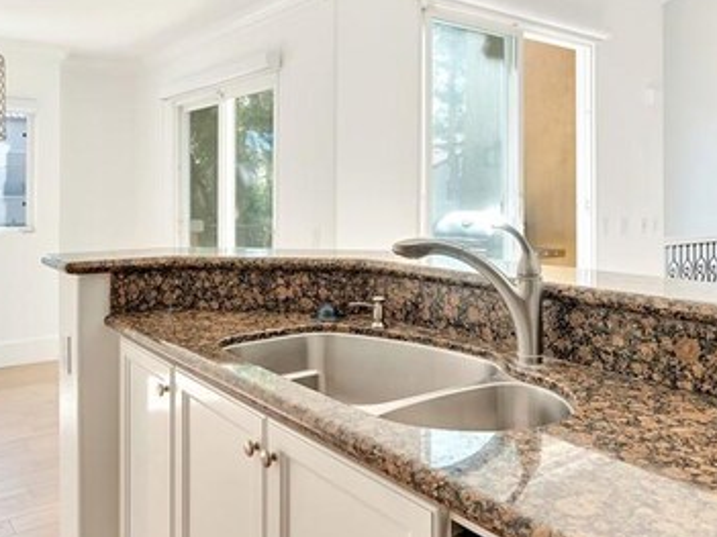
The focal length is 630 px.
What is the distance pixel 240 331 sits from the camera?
1.67 metres

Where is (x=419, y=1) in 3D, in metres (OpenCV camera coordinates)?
(0.35, -1.57, 3.64)

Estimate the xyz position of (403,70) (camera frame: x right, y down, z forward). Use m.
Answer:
(0.25, -1.15, 3.61)

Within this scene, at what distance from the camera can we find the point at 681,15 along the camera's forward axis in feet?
18.9

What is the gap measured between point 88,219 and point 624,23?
15.4 ft

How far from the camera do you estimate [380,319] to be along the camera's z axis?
183 cm

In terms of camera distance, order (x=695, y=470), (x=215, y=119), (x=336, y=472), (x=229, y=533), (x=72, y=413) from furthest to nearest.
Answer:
(x=215, y=119)
(x=72, y=413)
(x=229, y=533)
(x=336, y=472)
(x=695, y=470)

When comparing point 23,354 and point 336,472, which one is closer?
point 336,472

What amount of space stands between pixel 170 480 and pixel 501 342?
866 mm

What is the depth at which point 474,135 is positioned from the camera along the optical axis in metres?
4.19

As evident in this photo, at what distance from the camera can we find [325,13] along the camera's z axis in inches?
136

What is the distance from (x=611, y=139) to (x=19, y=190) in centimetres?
472

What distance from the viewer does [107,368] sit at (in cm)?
185

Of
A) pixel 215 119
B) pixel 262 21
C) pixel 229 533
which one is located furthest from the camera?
pixel 215 119

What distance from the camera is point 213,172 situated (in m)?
4.71

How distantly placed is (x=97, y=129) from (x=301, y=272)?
3.96 meters

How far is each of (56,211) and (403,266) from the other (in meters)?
4.08

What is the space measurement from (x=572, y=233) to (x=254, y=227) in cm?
246

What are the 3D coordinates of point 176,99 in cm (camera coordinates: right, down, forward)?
(-146, -136, 487)

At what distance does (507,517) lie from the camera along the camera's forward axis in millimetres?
748

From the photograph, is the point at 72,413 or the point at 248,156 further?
the point at 248,156

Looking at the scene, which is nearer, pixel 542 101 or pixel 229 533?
pixel 229 533

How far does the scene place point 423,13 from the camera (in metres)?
3.69
